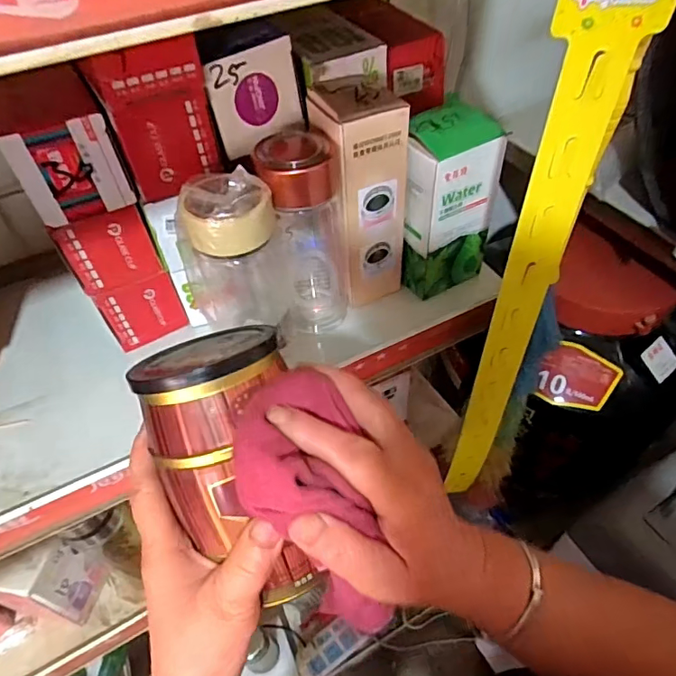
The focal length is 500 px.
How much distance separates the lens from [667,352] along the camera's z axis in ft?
2.295

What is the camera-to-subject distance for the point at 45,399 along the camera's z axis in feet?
1.530

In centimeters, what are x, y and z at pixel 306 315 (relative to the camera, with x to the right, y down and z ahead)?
(-3.0, -1.9, 51.7)

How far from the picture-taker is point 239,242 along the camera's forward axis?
1.223ft

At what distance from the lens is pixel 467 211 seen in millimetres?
474

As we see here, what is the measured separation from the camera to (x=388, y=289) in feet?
1.767

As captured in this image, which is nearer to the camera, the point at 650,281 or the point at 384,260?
the point at 384,260

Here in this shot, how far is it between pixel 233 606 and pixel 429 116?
1.317ft

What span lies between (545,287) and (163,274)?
334mm

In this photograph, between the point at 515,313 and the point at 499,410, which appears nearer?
the point at 515,313

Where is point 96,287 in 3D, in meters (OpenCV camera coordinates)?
(-0.207, -0.040, 0.449)

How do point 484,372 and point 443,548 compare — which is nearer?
point 443,548

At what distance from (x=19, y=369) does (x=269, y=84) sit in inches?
13.66

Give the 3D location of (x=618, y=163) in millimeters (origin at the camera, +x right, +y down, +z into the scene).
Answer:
(386, -232, 701)

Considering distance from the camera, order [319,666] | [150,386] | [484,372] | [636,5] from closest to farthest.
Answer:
[150,386]
[636,5]
[484,372]
[319,666]

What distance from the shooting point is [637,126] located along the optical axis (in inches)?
26.59

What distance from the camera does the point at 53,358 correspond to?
0.503 m

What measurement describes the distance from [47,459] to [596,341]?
29.64 inches

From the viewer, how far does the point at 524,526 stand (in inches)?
36.90

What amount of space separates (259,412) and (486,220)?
0.350 metres

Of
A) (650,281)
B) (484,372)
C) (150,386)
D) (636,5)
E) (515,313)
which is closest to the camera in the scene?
(150,386)

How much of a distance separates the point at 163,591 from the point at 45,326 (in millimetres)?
389

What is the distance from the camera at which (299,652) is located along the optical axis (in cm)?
100.8
